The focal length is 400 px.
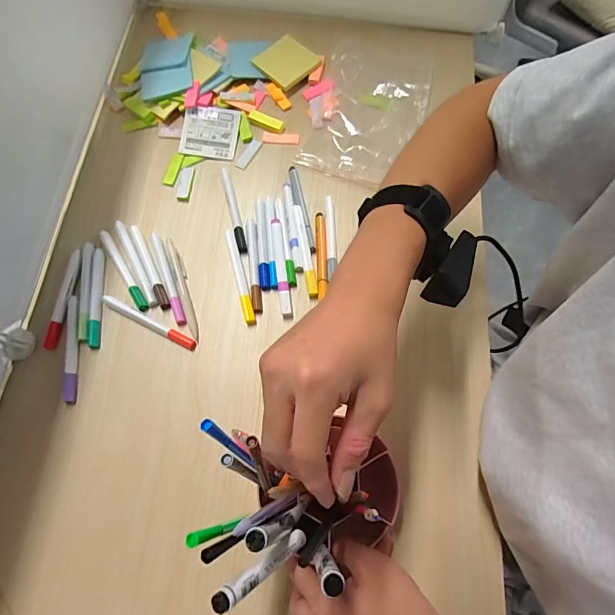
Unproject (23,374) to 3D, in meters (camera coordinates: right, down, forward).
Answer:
(-0.330, 0.078, 0.476)

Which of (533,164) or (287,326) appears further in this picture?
(287,326)

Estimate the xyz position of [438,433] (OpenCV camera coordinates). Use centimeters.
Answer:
(14.9, 14.4, 45.2)

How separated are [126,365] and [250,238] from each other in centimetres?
21.5

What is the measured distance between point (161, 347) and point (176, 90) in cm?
37.5

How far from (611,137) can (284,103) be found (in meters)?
0.45

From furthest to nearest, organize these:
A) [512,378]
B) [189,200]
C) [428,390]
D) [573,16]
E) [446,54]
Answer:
[573,16] > [446,54] > [189,200] > [428,390] > [512,378]

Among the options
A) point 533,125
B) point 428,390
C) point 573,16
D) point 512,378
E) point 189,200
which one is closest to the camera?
point 533,125

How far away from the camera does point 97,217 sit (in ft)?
1.78

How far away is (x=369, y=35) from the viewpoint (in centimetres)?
68.8

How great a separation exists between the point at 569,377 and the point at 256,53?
625mm

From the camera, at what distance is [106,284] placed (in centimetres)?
50.5

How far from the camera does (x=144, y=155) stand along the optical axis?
58.3 cm

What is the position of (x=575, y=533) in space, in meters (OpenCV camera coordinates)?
(0.190, 0.161, 0.275)

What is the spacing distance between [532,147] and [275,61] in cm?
45.8

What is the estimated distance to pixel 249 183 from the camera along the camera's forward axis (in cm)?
56.6

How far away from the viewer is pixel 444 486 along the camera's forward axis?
0.43 m

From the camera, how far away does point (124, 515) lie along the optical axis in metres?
0.41

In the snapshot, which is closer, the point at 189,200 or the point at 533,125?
the point at 533,125

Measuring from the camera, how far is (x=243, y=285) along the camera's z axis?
49.8cm

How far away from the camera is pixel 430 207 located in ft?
1.00

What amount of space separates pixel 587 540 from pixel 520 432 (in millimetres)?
105

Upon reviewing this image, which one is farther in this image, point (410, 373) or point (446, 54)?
point (446, 54)
